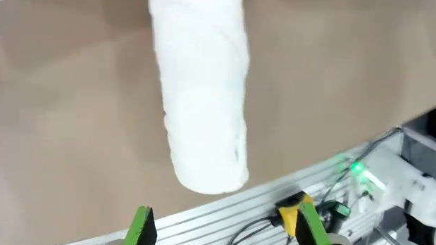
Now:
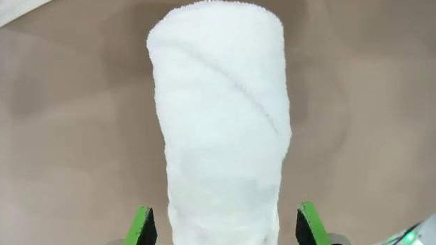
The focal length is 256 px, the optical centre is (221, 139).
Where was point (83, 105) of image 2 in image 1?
[88, 56]
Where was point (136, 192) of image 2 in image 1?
[133, 121]
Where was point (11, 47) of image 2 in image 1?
[18, 14]
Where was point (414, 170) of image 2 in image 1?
[349, 99]
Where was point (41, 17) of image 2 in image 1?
out of view
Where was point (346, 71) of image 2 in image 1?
[287, 21]
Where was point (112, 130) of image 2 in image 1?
[113, 73]
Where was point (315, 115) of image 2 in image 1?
[265, 54]
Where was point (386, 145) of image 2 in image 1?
[322, 77]
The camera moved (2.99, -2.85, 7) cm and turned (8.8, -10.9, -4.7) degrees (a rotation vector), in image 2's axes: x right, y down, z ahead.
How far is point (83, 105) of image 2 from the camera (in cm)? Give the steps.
In image 1: (88, 56)
Lens distortion: too large to triangulate
Estimated depth ≈ 18.7 cm
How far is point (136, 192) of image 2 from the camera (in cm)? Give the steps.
In image 1: (133, 121)
Lens distortion: small
Without the rotation = (133, 121) rotated by (-8.8, 10.9, 4.7) degrees = (185, 156)
Parallax in x = 185 - 136 = 49 px
Pixels from centre = 185 - 221 = -36 px
Depth = (focal length × move right - pixels from centre × move ahead) / parallax = (256 × 2.99 - (-36) × 7) / 49 = (765.44 - (-252)) / 49 = 1017.44 / 49 = 20.8 cm
